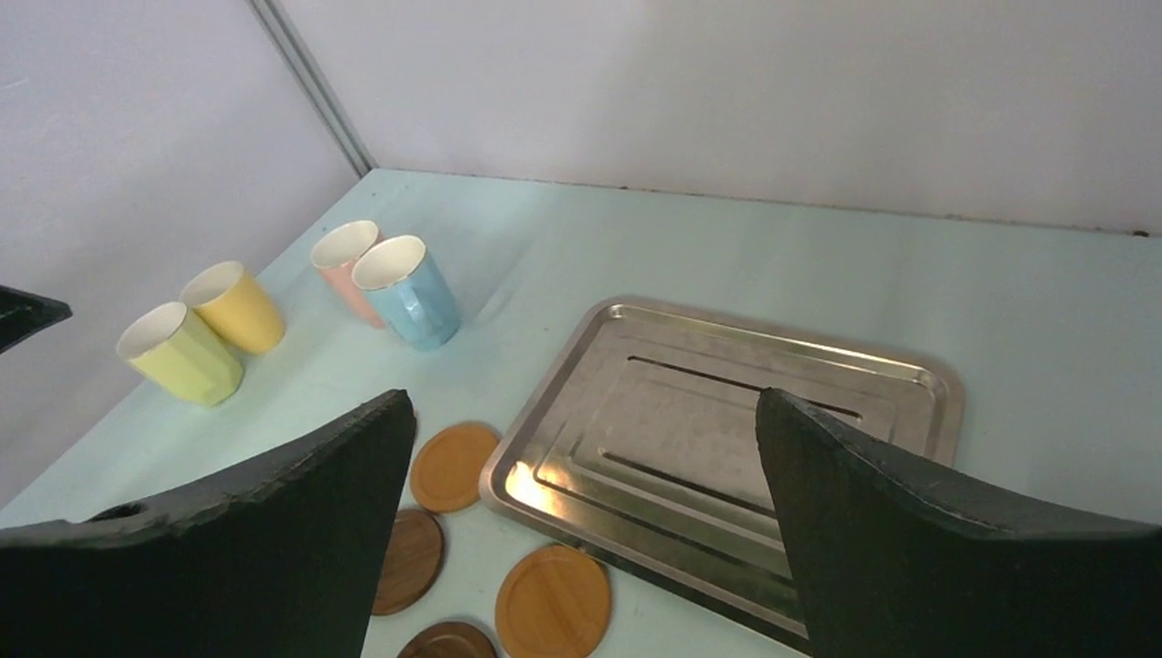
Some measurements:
How wide do my fingers need to spread to hold the yellow cup near column 224, row 294? Use centimeters. Number only.
Answer: 7.2
What would the light blue cup near column 398, row 277 measure tip to tip? Use centimeters. Number only.
Answer: 12.9
Where along the depth axis is the smooth orange coaster near column 454, row 455, counting from the camera? Use centimeters. Number only.
Answer: 55.6
Width of the light blue cup near column 398, row 277 greater than 9.4 cm?
Answer: No.
what depth is the yellow cup near column 224, row 294 at
Use centimeters. Number only.
Answer: 67.7
